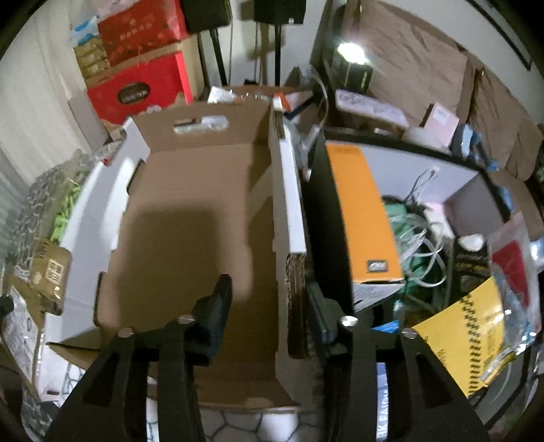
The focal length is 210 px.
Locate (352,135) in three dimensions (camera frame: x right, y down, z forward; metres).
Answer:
(0.084, -0.089, 0.179)

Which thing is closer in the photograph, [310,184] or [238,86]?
[310,184]

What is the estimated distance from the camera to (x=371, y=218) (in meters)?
0.13

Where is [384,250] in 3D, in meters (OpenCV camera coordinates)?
(0.076, 0.016, 0.120)

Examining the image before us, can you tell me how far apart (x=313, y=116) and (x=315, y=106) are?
0.05 m

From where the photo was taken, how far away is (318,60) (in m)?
0.69

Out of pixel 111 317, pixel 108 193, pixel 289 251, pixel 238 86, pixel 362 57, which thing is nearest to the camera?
pixel 289 251

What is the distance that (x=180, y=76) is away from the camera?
435 mm

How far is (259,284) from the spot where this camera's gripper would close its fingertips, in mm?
27

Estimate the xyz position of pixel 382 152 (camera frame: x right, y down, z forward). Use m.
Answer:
(0.124, -0.079, 0.191)

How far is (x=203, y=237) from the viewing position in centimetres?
17.4

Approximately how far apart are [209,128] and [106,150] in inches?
7.81

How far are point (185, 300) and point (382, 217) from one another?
160 millimetres

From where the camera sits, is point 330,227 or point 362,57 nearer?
point 330,227

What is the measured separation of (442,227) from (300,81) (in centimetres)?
77.1

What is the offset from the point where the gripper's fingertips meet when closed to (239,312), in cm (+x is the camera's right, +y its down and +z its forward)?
(-2.1, 2.6, 1.4)

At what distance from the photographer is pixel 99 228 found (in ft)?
0.48

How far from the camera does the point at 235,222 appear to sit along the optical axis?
0.18m

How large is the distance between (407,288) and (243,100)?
0.26 metres

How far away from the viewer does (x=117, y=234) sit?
0.17m

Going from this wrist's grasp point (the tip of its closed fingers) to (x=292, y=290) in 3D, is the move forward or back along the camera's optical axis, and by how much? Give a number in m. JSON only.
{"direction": "back", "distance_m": 0.028}

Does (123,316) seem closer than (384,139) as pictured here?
Yes

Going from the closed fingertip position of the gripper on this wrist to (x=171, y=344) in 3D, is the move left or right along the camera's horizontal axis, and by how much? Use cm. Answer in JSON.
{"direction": "left", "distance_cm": 3.5}

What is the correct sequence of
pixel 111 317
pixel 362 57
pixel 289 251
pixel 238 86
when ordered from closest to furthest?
pixel 289 251 → pixel 111 317 → pixel 362 57 → pixel 238 86

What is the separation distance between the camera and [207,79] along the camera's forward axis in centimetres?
73.8

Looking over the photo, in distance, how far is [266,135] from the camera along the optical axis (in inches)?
8.88

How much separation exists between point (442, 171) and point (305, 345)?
277mm
